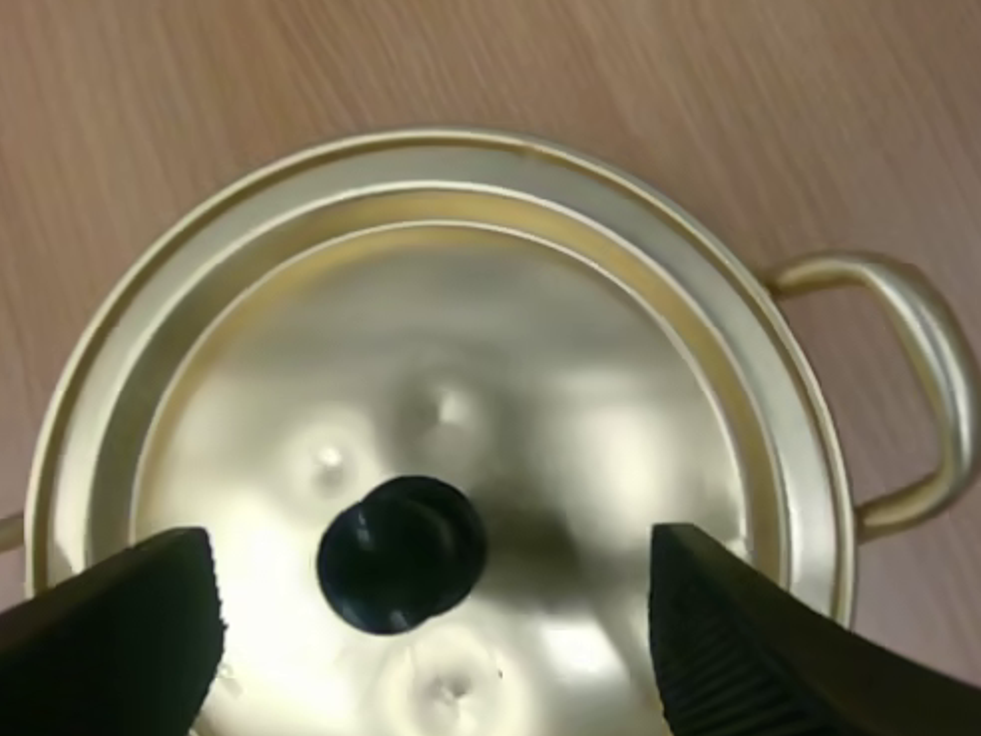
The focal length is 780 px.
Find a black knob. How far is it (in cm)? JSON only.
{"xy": [403, 553], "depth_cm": 13.8}
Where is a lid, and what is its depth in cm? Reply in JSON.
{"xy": [477, 314], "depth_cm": 17.4}
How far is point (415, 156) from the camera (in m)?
0.170
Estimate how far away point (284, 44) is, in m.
0.255
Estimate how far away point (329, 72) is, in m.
0.252
